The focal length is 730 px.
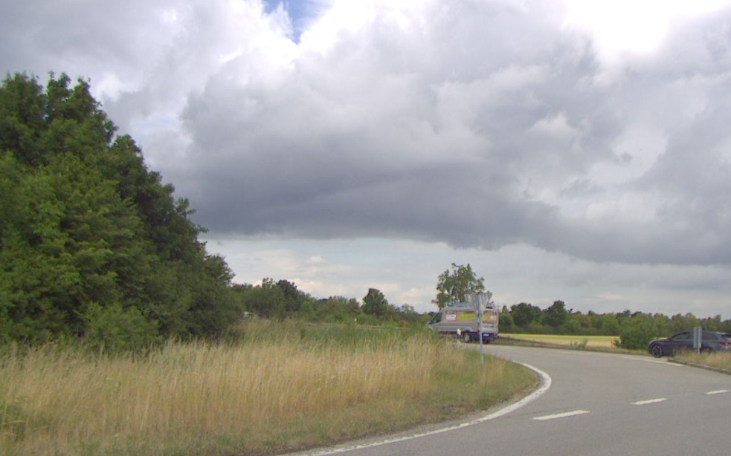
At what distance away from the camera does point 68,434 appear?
866 centimetres

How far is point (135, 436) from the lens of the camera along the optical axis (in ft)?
27.2

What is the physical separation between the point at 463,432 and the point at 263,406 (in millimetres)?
3667

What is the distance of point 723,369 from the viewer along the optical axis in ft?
68.0

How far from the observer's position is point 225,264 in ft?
142

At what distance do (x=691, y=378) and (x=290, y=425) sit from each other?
1217 centimetres

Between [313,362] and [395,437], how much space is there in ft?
19.8

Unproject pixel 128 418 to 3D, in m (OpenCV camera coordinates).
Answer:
(-3.28, 2.52, 9.81)

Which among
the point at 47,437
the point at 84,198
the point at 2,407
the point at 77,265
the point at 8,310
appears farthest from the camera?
the point at 84,198

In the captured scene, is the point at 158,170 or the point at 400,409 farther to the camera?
the point at 158,170

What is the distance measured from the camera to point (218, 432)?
8.29 m

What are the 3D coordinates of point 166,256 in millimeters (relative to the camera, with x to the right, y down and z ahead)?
(-7582, 1070, 27699)

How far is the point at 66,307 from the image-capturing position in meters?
21.5

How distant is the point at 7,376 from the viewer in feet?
33.6

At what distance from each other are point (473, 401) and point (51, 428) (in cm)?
697

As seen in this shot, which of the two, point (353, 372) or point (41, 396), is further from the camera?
point (353, 372)

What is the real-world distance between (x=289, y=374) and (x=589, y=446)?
718cm

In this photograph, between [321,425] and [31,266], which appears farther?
[31,266]

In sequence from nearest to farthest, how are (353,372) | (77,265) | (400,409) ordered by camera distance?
1. (400,409)
2. (353,372)
3. (77,265)

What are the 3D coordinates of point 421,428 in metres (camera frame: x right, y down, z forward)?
(0.74, 2.56, 9.51)

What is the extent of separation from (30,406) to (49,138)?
18216mm

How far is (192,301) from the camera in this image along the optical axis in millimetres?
28675

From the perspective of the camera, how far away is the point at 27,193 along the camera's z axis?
71.0ft
